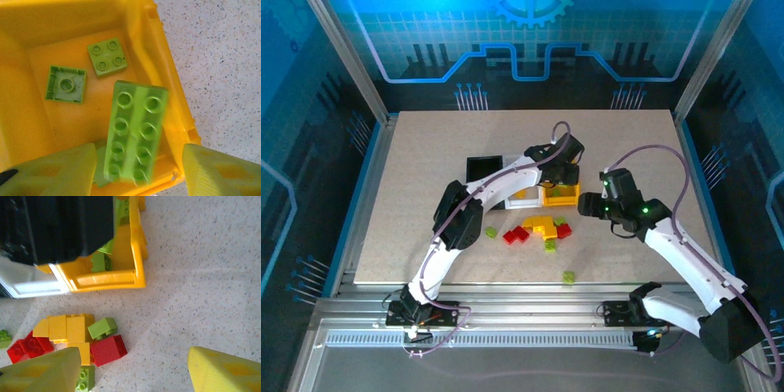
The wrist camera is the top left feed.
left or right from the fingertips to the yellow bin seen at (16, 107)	left
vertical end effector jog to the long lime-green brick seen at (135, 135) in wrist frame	up: 6 millimetres
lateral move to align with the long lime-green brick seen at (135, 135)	left: 2 millimetres
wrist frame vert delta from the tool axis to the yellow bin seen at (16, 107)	up: 7 millimetres
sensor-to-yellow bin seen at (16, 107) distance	120 millimetres
